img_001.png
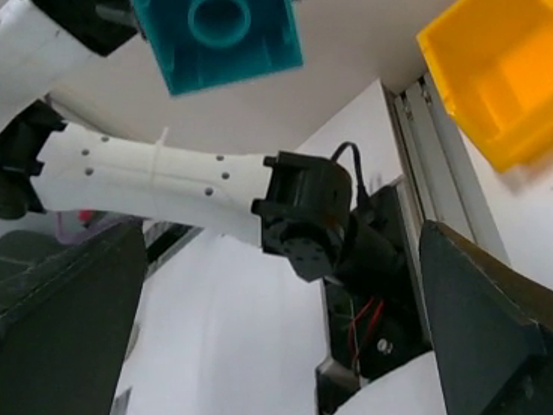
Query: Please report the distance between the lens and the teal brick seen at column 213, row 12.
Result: roughly 122 mm
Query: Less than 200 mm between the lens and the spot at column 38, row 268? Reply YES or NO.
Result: YES
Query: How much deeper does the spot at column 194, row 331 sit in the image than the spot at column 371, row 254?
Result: roughly 279 mm
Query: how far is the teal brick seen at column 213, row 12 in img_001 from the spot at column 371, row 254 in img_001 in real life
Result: roughly 412 mm
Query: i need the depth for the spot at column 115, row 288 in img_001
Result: roughly 131 mm
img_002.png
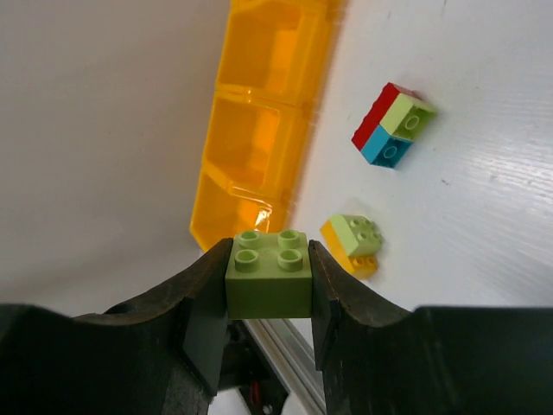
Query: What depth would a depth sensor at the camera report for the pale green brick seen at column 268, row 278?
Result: roughly 118 mm
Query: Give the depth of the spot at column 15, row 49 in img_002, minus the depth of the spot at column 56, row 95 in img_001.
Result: -279 mm
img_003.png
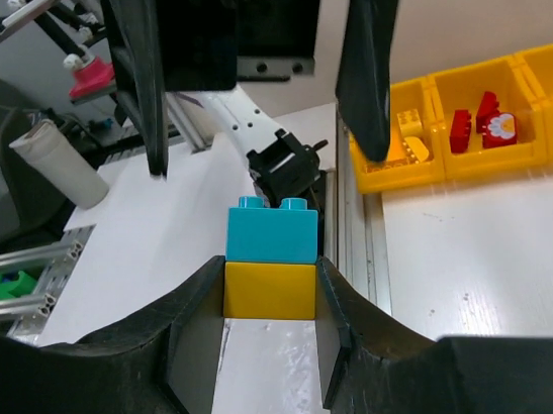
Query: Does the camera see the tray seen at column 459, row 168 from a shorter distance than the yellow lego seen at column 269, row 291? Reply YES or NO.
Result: NO
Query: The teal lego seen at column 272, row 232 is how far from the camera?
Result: roughly 135 mm
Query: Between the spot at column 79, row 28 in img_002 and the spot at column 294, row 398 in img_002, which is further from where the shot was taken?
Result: the spot at column 79, row 28 in img_002
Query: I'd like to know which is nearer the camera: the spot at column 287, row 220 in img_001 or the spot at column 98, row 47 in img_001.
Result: the spot at column 98, row 47 in img_001
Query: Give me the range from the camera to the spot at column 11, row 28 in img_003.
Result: roughly 730 mm
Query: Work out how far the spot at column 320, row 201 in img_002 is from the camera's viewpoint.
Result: roughly 416 mm
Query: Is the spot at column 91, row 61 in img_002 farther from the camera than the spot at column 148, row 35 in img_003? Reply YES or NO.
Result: YES
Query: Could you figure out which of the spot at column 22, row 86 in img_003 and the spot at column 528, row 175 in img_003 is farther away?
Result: the spot at column 22, row 86 in img_003
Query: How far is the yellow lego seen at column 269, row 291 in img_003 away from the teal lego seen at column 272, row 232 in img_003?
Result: roughly 20 mm
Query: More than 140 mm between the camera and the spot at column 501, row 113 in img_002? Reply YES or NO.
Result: YES
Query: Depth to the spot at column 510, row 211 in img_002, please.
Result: roughly 234 mm
